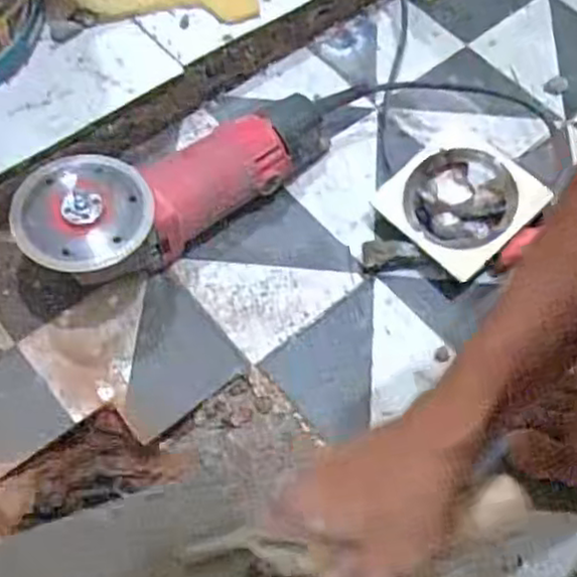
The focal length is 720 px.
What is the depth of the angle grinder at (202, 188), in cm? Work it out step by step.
Edge pixels: (10, 234), (329, 146)
True span ≈ 26.1 cm
Span in the image = sqrt((329 - 10)^2 + (234 - 146)^2) = 331 px
Distance from the camera = focal length * true span / span in the image = 720 * 26.1 / 331 = 56.8 cm
